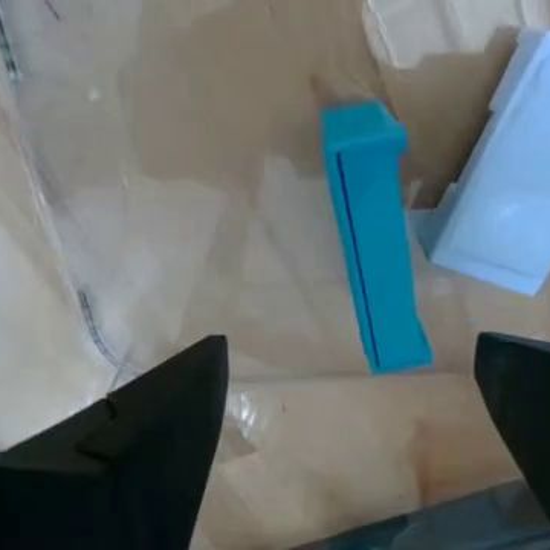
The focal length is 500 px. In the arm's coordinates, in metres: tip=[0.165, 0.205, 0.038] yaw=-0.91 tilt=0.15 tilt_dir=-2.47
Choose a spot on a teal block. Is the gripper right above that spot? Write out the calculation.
Teal block: pixel (370, 243)
Where the gripper would land: (354, 321)
Error right in the picture ~ 0.003 m
Error up in the picture ~ 0.022 m
Picture right, in the arm's axes = (cos(yaw), sin(yaw)) = (cos(-0.91), sin(-0.91)) = (0.614, -0.790)
Picture up, in the arm's axes = (-sin(yaw), cos(yaw)) = (0.790, 0.614)
Move = error right * picture right + error up * picture up = 0.003 * (0.614, -0.790) + 0.022 * (0.790, 0.614) = (0.019, 0.011) m
Target = tip + move = (0.165, 0.205) + (0.019, 0.011) = (0.184, 0.216) m
Distance to move = sqrt(0.019**2 + 0.011**2) = 0.022 m
Lined up (within 0.02 m)? 0.022 >= 0.02, so no
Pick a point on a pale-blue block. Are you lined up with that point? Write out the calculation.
Pale-blue block: pixel (543, 161)
Where the gripper would land: (354, 321)
Error right in the picture ~ 0.047 m
Error up in the picture ~ 0.034 m
Picture right, in the arm's axes = (cos(yaw), sin(yaw)) = (cos(-0.91), sin(-0.91)) = (0.614, -0.790)
Picture up, in the arm's axes = (-sin(yaw), cos(yaw)) = (0.790, 0.614)
Move = error right * picture right + error up * picture up = 0.047 * (0.614, -0.790) + 0.034 * (0.790, 0.614) = (0.056, -0.016) m
Target = tip + move = (0.165, 0.205) + (0.056, -0.016) = (0.221, 0.189) m
Distance to move = sqrt(0.056**2 + (-0.016)**2) = 0.058 m
Lined up (within 0.02 m)? 0.058 >= 0.02, so no
